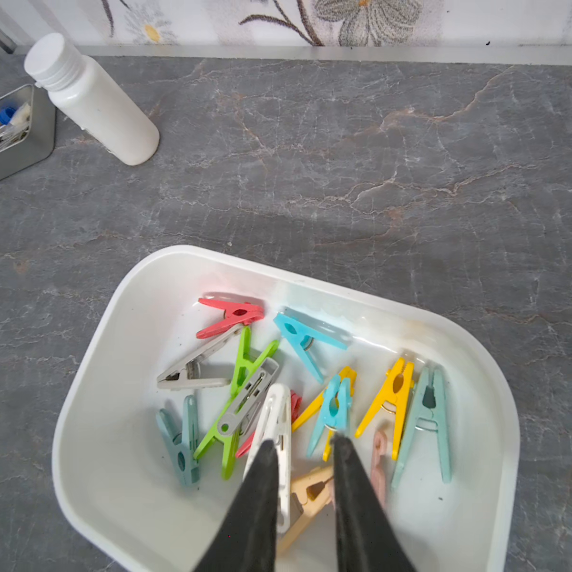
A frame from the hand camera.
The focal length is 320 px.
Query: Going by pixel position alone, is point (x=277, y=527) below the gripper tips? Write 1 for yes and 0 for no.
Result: 1.
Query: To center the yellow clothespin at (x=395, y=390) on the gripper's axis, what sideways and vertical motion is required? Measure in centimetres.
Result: Right: 6.0 centimetres / down: 6.4 centimetres.
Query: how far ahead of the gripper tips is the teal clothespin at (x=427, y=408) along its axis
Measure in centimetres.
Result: About 8.1 centimetres.
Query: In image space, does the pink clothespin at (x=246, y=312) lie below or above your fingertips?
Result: Above.
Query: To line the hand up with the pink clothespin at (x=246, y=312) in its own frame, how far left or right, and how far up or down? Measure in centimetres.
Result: Left: 4.3 centimetres / down: 4.8 centimetres.
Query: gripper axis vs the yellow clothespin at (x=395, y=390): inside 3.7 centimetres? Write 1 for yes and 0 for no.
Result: 0
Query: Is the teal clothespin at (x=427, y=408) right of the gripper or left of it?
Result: Right.
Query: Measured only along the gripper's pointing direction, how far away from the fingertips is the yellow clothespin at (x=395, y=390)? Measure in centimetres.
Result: About 9.2 centimetres.
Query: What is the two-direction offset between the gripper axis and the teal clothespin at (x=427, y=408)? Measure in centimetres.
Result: Right: 7.7 centimetres / down: 6.6 centimetres.
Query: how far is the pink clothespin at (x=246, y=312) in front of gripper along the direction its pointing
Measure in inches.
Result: About 6.0 inches.
